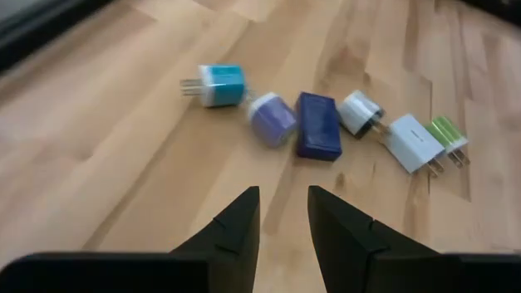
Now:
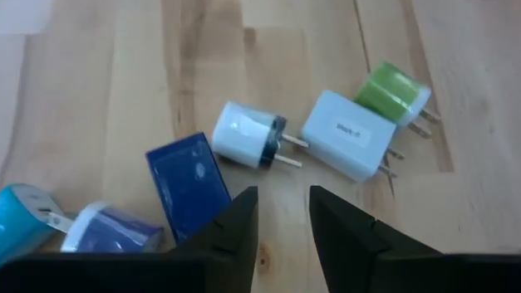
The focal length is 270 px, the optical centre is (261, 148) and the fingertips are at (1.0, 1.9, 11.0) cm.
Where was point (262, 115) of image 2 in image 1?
[372, 105]
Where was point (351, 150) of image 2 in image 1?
[416, 145]
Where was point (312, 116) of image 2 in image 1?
[398, 121]
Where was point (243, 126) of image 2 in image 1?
[358, 106]
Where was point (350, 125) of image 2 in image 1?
[418, 134]
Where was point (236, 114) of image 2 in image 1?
[358, 98]
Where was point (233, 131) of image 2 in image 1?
[354, 104]
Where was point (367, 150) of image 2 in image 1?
[425, 149]
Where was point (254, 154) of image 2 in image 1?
[357, 125]
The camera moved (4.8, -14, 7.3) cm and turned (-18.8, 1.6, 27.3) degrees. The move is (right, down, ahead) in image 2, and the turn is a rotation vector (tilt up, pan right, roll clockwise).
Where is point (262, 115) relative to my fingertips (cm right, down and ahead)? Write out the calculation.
Match in image 1: (372, 105)
Lens distortion: small
With the camera's turn undone = (372, 105) rotated by (18.8, -1.6, -27.3) degrees = (320, -44)
Disparity in y = -44 − 115 = -159 px
Pixels from centre = -44 − 148 = -192 px
Depth = (focal length × move down − pixels from centre × move ahead) / disparity = (270 × (-14) − (-192) × 7.3) / (-159) = (-3780 − (-1401.6)) / (-159) = -2378.4 / (-159) = 15.0 cm
Right of the camera = (x − centre x) × depth / focal length = (262 − 261) × 15.0 / 270 = 0.1 cm
Down from the camera = (y − centre y) × depth / focal length = (115 − 148) × 15.0 / 270 = -1.8 cm
Offset = (right, down, depth) − fingertips = (0.1, -1.8, 15.0) − (1.0, 1.9, 11.0) = (-0.9, -3.7, 4.0) cm
Between the fingers? no
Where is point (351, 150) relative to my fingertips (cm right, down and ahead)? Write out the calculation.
Match in image 1: (416, 145)
Lens distortion: small
With the camera's turn undone = (416, 145) rotated by (18.8, -1.6, -27.3) degrees = (380, -21)
Disparity in y = -21 − 150 = -171 px
Pixels from centre = -21 − 148 = -169 px
Depth = (focal length × move down − pixels from centre × move ahead) / disparity = (270 × (-14) − (-169) × 7.3) / (-171) = (-3780 − (-1233.7)) / (-171) = -2546.3 / (-171) = 14.9 cm
Right of the camera = (x − centre x) × depth / focal length = (351 − 261) × 14.9 / 270 = 5.0 cm
Down from the camera = (y − centre y) × depth / focal length = (150 − 148) × 14.9 / 270 = 0.1 cm
Offset = (right, down, depth) − fingertips = (5.0, 0.1, 14.9) − (1.0, 1.9, 11.0) = (4.0, -1.8, 3.9) cm
Between the fingers? no
